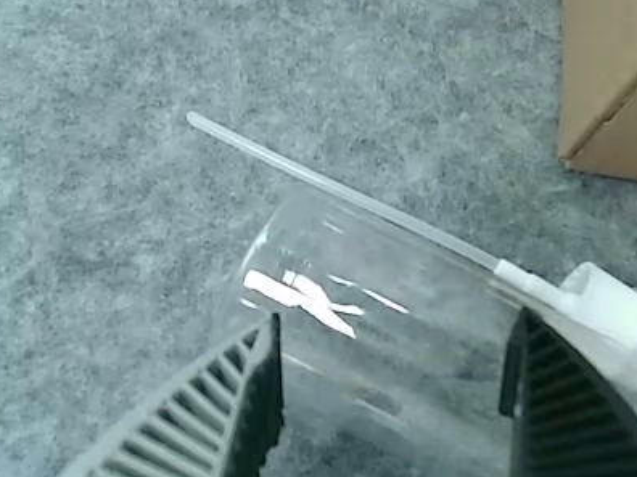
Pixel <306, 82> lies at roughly 21.2 centimeters from the camera.
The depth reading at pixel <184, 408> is 10.7 centimeters.
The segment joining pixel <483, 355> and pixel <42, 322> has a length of 10.8 centimeters.
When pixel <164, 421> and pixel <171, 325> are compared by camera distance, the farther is pixel <171, 325>.
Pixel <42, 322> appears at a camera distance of 18.0 centimeters.
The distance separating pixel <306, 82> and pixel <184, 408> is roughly 12.7 centimeters.
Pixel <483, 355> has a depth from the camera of 17.6 centimeters.
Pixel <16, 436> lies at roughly 17.0 centimeters from the camera.
